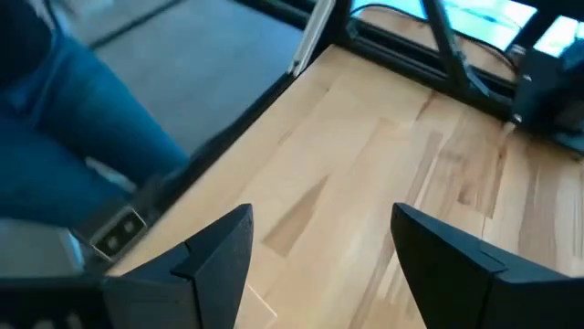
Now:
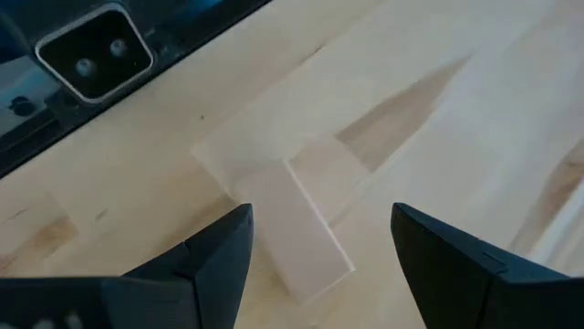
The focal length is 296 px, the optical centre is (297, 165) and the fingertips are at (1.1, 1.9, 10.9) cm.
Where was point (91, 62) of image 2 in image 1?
[115, 239]
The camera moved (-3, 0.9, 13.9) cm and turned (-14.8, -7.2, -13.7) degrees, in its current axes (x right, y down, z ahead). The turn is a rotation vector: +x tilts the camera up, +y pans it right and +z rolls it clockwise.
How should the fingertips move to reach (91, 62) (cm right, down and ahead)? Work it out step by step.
In image 1: (115, 239)
Lens distortion: small
With the camera's turn undone = (115, 239) rotated by (14.8, 7.2, 13.7) degrees = (162, 122)
Shift in x = 162 - 91 = 71 px
Pixels from centre = 162 - 297 = -135 px
Depth = (focal length × move right - pixels from centre × move ahead) / shift = (296 × (-3) - (-135) × 13.9) / 71 = (-888 - (-1876.5)) / 71 = 988.5 / 71 = 13.9 cm
Right of the camera ≈ -9.8 cm
Down from the camera ≈ -4.9 cm
From the fingertips = (right, down, depth) - fingertips = (-9.8, -4.9, 13.9) - (1.1, 1.9, 10.9) = (-10.9, -6.8, 3.0) cm
Would closing now pinch that exact spot? no
